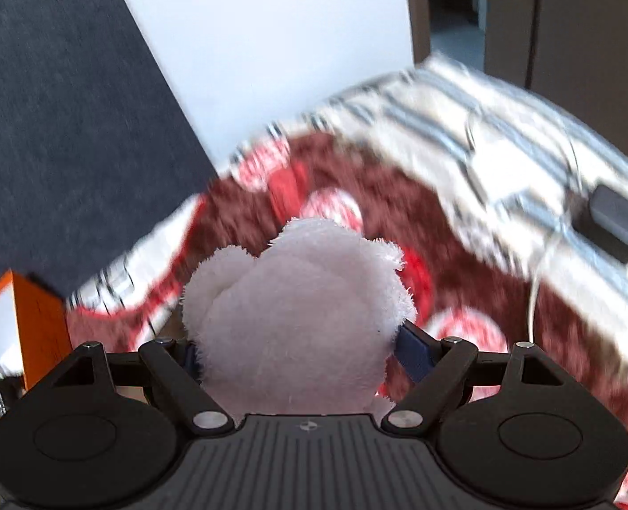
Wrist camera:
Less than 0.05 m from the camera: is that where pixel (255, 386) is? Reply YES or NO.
NO.
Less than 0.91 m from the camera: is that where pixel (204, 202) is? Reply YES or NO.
YES.
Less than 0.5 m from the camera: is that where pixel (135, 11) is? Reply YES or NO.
YES.
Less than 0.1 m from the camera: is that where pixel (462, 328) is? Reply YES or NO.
NO.
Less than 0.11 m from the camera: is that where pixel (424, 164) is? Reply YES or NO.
NO.
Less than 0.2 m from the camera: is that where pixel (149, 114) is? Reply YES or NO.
NO.
